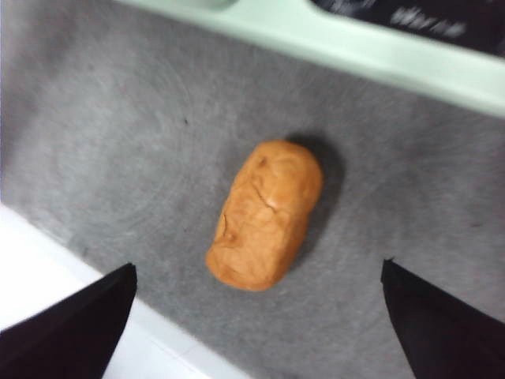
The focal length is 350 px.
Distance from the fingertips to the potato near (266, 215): 7 cm.
